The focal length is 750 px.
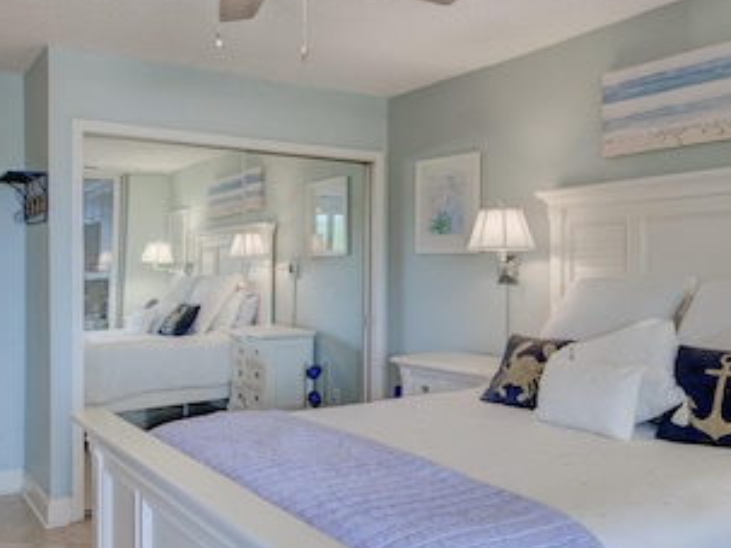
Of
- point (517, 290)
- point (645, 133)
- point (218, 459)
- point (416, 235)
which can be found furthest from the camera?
point (416, 235)

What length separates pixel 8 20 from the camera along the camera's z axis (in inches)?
139

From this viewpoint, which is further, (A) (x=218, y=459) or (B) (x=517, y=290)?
(B) (x=517, y=290)

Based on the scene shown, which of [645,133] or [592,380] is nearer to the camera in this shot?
[592,380]

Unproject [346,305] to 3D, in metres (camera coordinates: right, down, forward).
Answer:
(-0.10, 0.20, 4.98)

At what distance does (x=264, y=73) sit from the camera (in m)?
4.35

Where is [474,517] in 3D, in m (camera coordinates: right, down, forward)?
(0.22, 0.48, 1.45)

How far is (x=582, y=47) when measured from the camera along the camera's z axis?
11.5 feet

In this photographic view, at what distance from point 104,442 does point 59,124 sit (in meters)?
2.17

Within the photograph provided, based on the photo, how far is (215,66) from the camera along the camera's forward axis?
4226 millimetres

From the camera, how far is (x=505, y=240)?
11.7ft

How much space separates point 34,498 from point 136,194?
5.61ft

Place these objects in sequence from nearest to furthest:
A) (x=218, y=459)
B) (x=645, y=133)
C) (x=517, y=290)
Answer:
(x=218, y=459) < (x=645, y=133) < (x=517, y=290)

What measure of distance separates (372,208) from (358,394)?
1.22 metres

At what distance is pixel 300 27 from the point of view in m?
3.53

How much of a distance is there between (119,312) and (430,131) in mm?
2071

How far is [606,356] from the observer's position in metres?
2.41

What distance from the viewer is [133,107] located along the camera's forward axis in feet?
13.4

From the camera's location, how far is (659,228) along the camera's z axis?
3.02 metres

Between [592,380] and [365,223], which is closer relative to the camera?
[592,380]

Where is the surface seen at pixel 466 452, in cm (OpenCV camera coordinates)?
(28, 49, 204)

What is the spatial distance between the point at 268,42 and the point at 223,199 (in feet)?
4.17

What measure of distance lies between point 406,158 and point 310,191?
68cm
